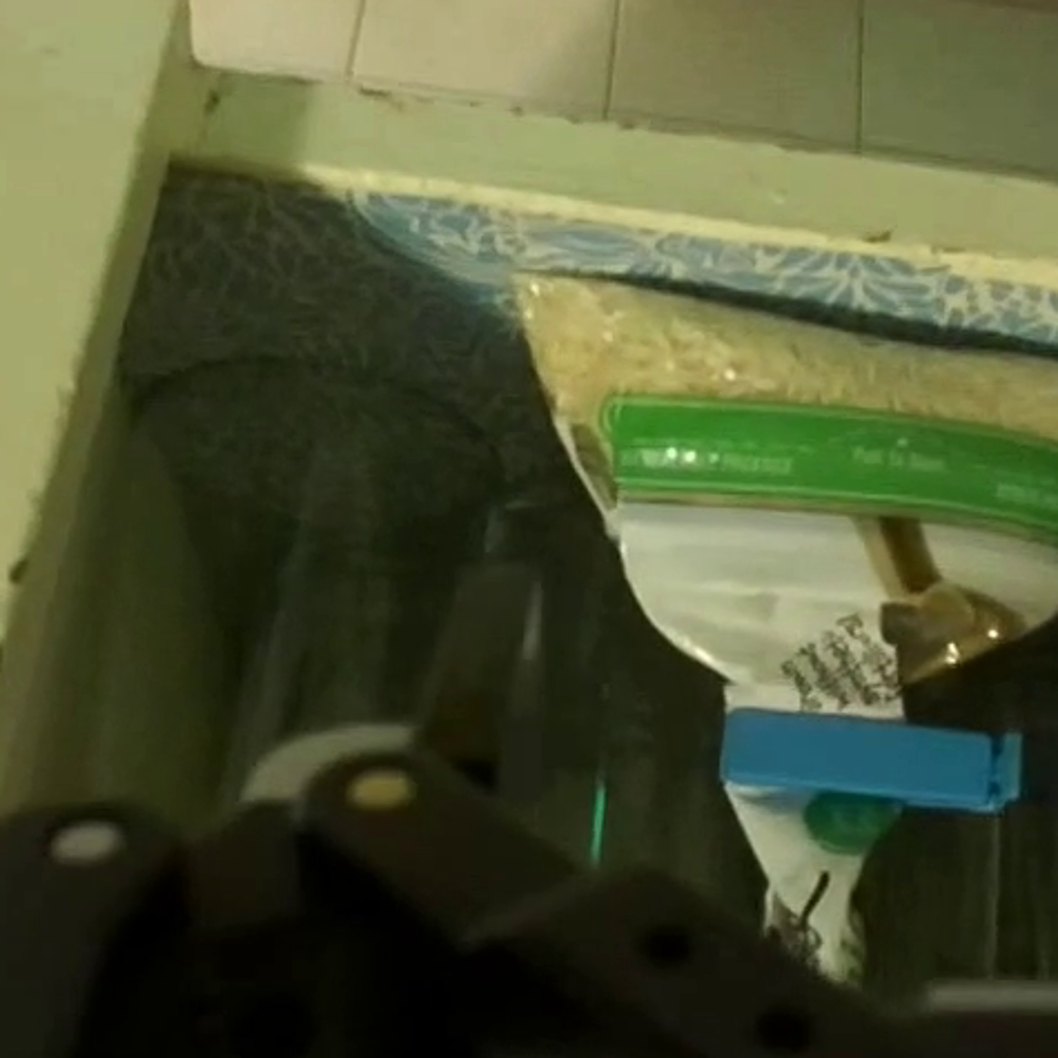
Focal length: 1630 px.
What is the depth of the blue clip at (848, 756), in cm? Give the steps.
Physical size: about 5.7 cm
Edges: (722, 742), (1018, 776)
Size in pixels = sqrt((1018 - 722)^2 + (776 - 742)^2) = 298 px
Depth = focal length * physical size / size in pixels = 1630 * 5.7 / 298 = 31.2 cm
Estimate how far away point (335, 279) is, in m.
0.33
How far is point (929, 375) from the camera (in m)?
0.32
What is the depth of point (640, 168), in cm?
30.7
